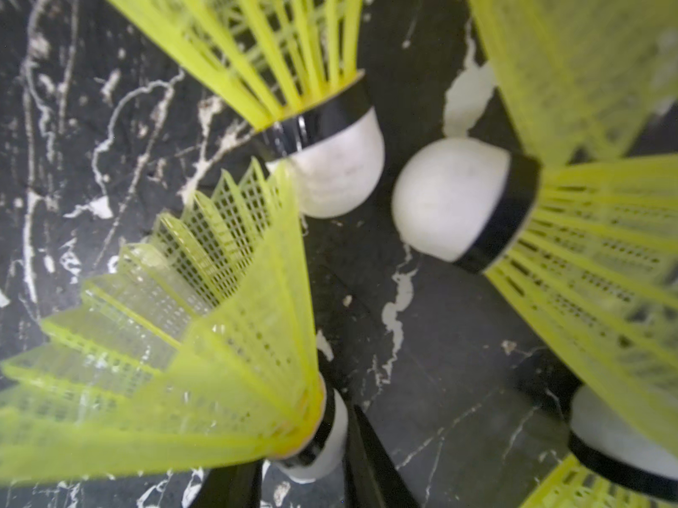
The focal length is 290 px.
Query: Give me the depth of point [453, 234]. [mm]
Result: 65 mm
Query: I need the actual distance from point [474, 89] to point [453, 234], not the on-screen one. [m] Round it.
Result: 0.04 m
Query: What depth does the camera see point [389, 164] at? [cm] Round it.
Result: 8 cm
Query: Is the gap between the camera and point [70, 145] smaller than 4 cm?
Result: no
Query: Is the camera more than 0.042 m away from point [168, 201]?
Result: yes
